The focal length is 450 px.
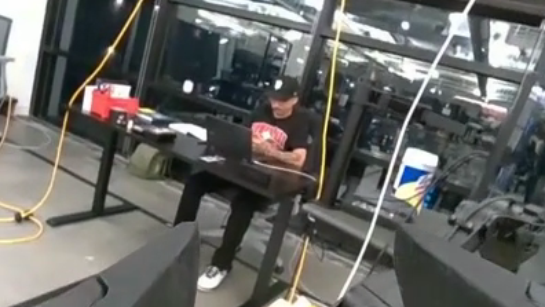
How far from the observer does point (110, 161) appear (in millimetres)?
3101

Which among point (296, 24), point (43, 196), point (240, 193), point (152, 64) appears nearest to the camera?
point (240, 193)

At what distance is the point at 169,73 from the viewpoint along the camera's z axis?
14.272ft

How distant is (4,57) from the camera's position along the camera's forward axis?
374.8 centimetres

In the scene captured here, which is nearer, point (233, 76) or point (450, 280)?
point (450, 280)

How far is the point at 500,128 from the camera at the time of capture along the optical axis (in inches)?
127.02

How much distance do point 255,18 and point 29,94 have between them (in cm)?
280.9

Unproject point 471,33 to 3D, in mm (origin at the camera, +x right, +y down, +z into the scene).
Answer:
(1477, -891, 3387)

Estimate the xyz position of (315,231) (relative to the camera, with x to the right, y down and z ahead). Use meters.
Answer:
(0.127, 0.234, 1.328)

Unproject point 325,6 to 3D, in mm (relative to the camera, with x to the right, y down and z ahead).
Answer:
(426, -1200, 3678)

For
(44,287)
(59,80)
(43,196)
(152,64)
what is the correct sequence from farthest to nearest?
(59,80)
(152,64)
(43,196)
(44,287)

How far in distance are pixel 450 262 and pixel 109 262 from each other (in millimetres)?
2816

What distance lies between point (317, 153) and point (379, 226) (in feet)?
5.223

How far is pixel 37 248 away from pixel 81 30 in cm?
307.0

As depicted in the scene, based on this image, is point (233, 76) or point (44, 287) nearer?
point (44, 287)

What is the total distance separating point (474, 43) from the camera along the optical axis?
133.10 inches

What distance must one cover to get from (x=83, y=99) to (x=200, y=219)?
49.53 inches

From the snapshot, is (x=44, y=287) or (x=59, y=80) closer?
(x=44, y=287)

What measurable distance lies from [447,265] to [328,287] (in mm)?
3056

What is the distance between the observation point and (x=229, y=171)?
2242 millimetres

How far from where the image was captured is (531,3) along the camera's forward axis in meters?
3.040

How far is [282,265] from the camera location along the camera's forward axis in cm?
299.1

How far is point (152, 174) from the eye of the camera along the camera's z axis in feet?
13.996
